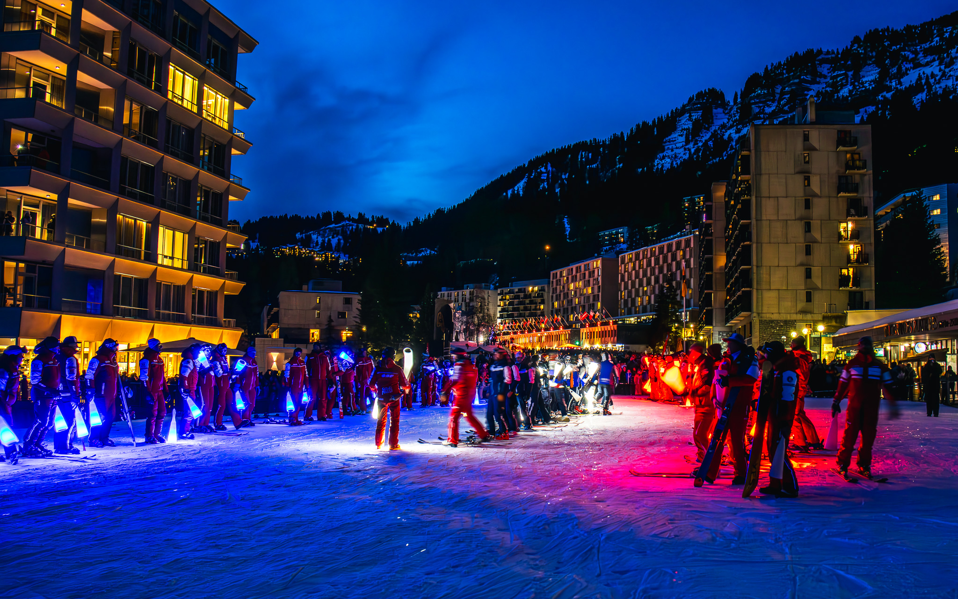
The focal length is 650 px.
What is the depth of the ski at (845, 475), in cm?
854.7
